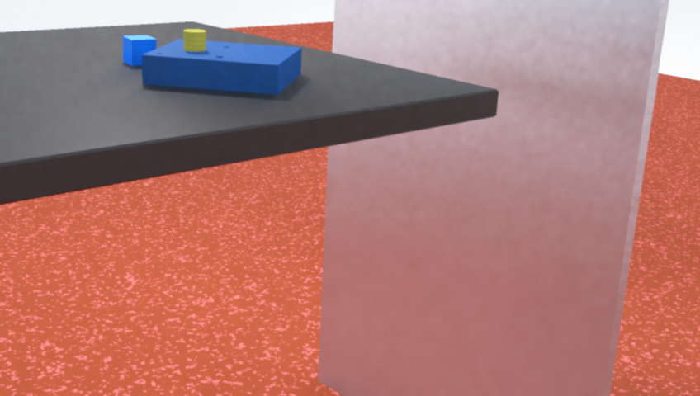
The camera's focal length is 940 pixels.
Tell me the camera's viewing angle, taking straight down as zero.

72 degrees

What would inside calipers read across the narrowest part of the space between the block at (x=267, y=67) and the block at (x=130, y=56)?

2.4 cm

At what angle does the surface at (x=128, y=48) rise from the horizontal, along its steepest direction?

90 degrees

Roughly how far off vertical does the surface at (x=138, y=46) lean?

0 degrees

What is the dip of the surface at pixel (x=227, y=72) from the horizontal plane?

90 degrees

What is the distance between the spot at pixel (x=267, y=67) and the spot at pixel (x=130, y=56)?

19.7 cm

